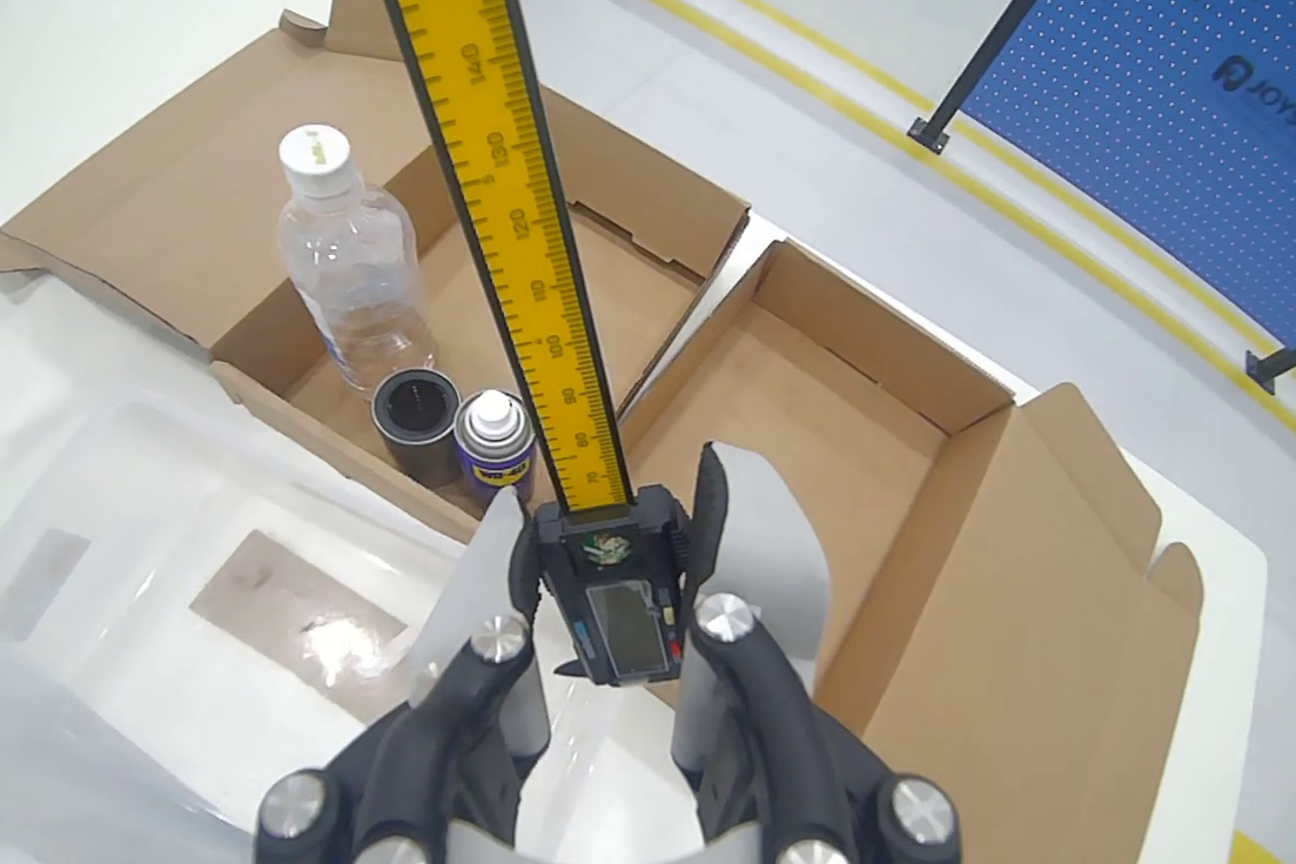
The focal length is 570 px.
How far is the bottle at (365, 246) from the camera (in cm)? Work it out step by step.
Real size ≈ 6.5 cm
Edge pixels: (294, 282), (412, 223)
Apparent size = √((412 - 294)² + (282 - 223)²) = 132 px
Depth = focal length · real size / apparent size = 570 · 6.5 / 132 = 28.1 cm
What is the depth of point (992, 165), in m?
1.873
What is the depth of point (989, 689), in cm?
34.3
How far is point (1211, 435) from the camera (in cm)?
167.0
